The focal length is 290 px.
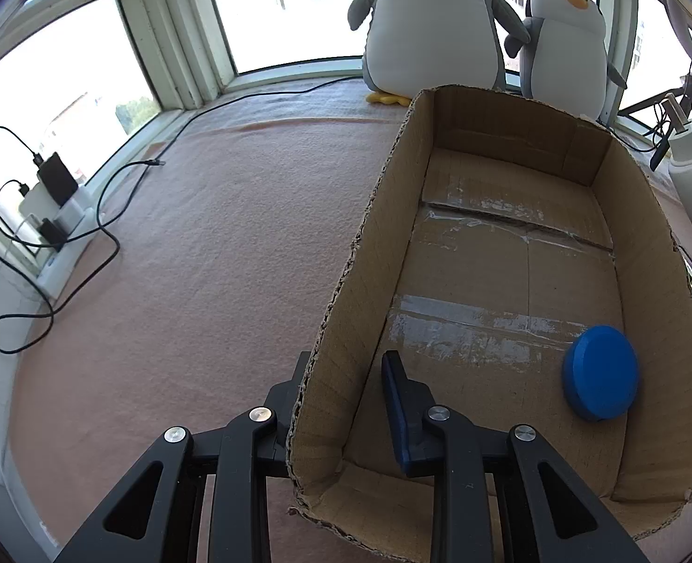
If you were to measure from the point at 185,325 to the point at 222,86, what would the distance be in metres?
0.495

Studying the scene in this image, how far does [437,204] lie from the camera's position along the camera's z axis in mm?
181

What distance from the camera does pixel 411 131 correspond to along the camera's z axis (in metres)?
0.149

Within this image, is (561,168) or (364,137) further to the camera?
(364,137)

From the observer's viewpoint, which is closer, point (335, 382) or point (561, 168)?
point (335, 382)

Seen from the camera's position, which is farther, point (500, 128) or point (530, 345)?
point (500, 128)

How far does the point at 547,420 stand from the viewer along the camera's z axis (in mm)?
101

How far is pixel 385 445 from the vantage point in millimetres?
110

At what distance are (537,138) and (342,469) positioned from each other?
26.5 cm

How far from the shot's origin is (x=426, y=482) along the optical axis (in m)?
0.097

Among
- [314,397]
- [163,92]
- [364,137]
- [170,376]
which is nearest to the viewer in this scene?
[314,397]

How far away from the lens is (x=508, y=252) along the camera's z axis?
15.6 cm

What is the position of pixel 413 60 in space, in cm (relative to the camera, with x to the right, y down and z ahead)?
(7.4, -24.6, 24.4)

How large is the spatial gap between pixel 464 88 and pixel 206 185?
0.248 meters

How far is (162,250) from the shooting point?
20.7 centimetres

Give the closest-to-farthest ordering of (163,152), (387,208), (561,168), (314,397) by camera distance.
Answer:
(314,397), (387,208), (561,168), (163,152)

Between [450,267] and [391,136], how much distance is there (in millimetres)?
162

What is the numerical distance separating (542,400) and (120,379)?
0.257 meters

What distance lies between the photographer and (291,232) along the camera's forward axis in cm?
19.2

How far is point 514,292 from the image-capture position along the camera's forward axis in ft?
0.464

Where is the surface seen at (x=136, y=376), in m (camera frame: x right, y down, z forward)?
(-0.141, 0.063, 0.147)

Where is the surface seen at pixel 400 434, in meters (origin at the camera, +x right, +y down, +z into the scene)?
(0.016, 0.045, 0.074)

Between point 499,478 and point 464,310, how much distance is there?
92mm
